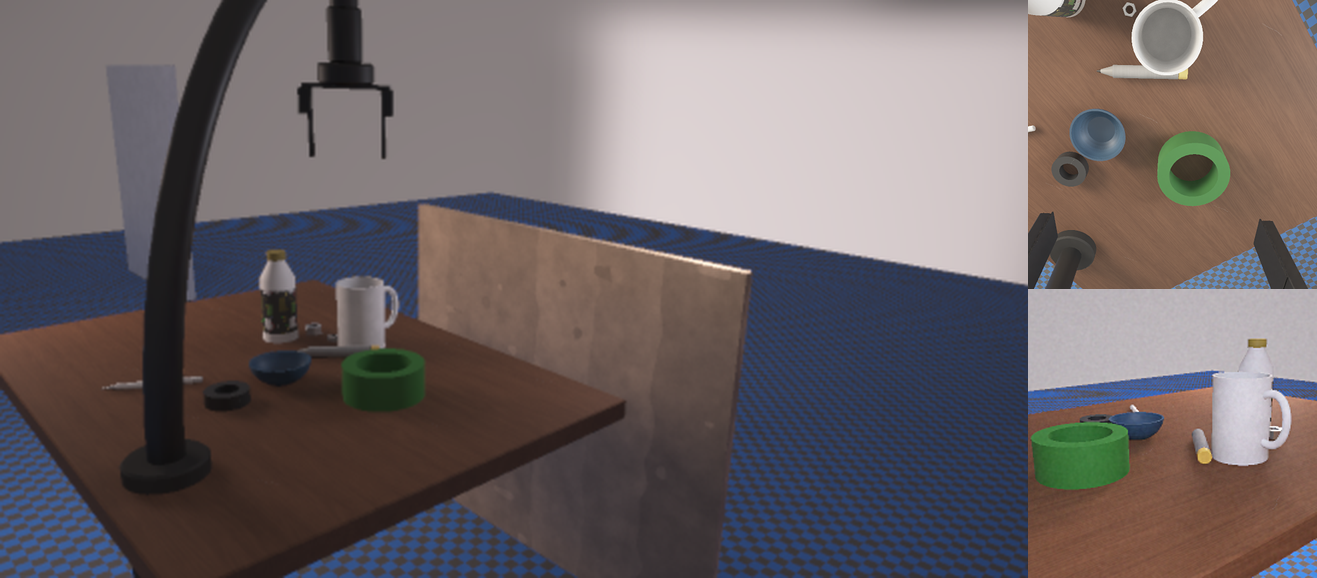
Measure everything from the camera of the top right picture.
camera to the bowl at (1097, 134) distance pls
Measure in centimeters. 43.9cm
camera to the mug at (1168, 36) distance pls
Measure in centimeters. 38.3cm
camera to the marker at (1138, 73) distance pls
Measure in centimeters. 38.8cm
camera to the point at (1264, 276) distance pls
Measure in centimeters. 142.7cm
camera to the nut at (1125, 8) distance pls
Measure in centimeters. 36.3cm
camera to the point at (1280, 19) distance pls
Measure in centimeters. 38.3cm
